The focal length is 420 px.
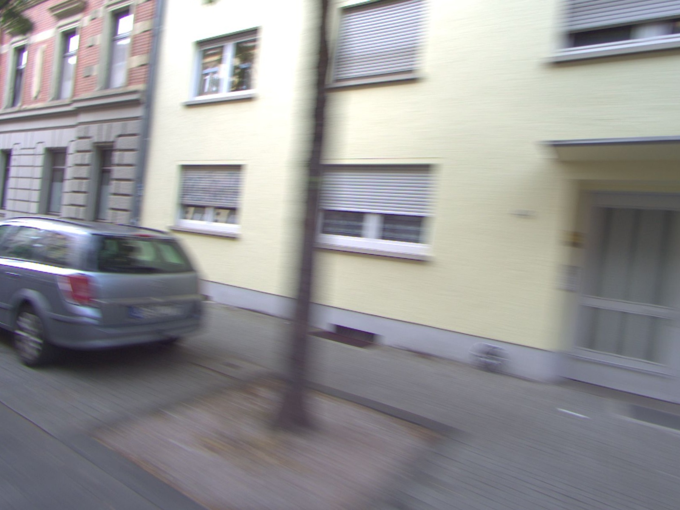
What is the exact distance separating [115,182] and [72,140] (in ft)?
10.2

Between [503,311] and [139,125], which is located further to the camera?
[139,125]

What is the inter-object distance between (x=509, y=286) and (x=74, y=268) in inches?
206

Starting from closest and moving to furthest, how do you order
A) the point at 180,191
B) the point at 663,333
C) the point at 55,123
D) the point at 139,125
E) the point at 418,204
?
the point at 663,333 < the point at 418,204 < the point at 180,191 < the point at 139,125 < the point at 55,123

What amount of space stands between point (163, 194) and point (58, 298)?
22.0ft

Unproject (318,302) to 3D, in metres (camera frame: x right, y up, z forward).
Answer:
(-0.16, -0.35, 3.23)

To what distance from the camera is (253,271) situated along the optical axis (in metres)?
8.60

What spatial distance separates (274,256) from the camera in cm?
832

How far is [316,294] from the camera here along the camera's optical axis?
3.26 metres

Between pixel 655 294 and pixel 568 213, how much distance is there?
149cm

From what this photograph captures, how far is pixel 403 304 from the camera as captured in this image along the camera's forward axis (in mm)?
6700

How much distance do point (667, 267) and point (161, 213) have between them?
1005cm

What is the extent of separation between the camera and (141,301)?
4456 mm

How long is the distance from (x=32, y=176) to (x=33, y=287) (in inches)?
492

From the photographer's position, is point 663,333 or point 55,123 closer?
point 663,333

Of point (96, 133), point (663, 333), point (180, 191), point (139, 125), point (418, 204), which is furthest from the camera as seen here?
point (96, 133)

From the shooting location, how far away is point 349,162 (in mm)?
7450

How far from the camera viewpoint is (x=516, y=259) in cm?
579

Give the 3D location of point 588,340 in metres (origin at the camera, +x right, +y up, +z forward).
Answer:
(3.44, -1.14, 5.59)

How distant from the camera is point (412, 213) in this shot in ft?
22.3

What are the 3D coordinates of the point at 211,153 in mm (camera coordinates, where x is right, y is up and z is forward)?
(-2824, 2156, 9537)

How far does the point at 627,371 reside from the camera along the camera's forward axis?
5.30 m

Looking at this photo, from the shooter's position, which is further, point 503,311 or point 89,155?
point 89,155
